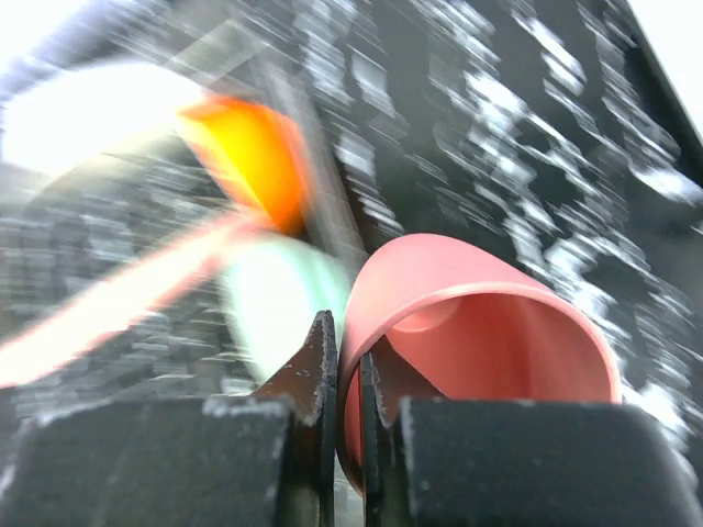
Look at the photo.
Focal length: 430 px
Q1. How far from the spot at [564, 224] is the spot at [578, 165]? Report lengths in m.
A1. 0.046 m

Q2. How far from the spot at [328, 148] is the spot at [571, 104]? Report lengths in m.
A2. 0.213 m

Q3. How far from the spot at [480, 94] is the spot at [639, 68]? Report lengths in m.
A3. 0.115 m

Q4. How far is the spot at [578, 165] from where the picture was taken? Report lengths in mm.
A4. 324 mm

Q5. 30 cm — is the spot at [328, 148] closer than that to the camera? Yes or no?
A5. no

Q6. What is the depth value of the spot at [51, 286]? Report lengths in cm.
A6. 57.9 cm

